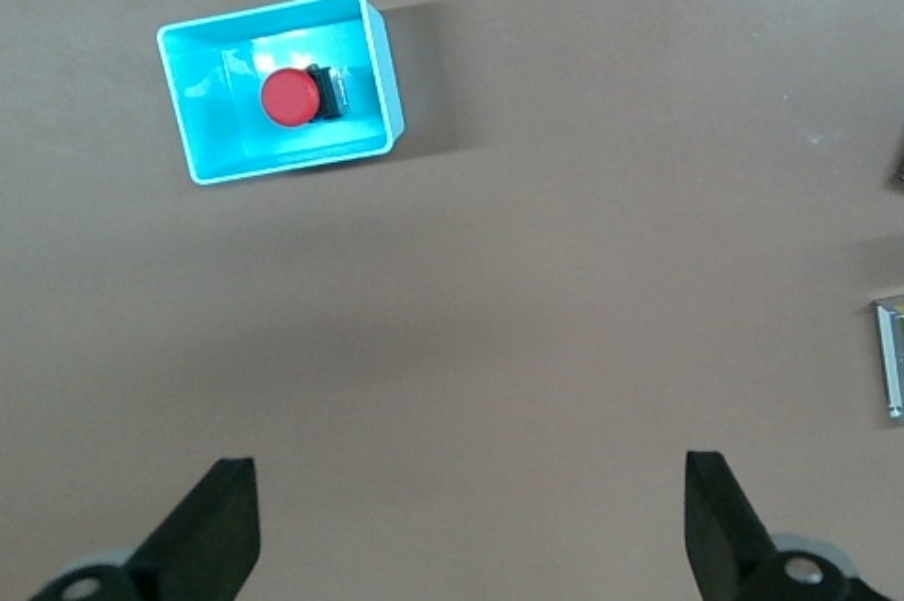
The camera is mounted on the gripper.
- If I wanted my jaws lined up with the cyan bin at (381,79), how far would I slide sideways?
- 8.2 cm to the left, more or less.
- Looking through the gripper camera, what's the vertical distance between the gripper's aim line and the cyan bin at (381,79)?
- Just 11.3 cm up.
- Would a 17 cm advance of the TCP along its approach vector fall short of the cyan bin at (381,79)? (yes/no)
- yes
